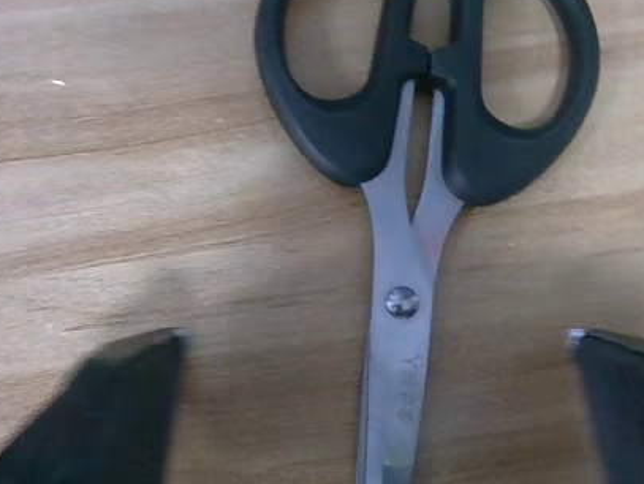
Question: Say how far point (x=323, y=298) is from the black-handled scissors seen at (x=413, y=184). Round it.
Answer: 3 cm

Question: How far off is point (x=597, y=124) from whoever took this picture? Round it.
Answer: 13 cm

Question: camera to the black-handled scissors seen at (x=413, y=184) distance pls
Round it.
Answer: 12 cm

Question: How far into the scene is point (x=70, y=264), counting from the camera? Round it.
Answer: 12 cm

